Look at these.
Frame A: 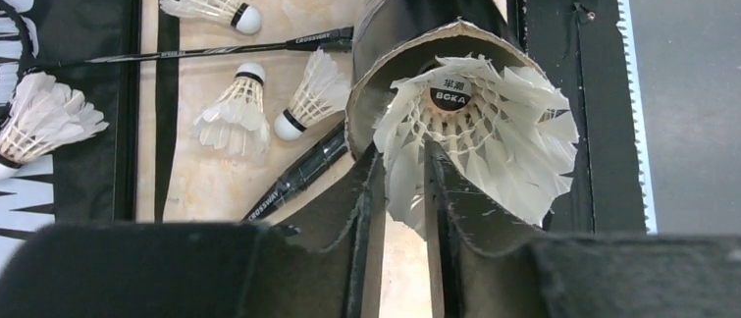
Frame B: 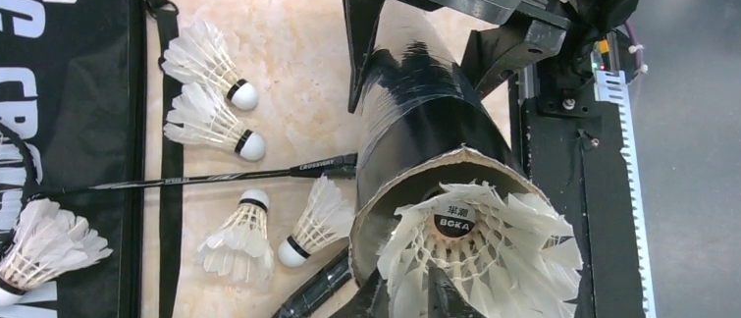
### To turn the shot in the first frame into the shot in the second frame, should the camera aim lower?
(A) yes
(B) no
B

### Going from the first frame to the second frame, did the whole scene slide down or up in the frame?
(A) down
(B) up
A

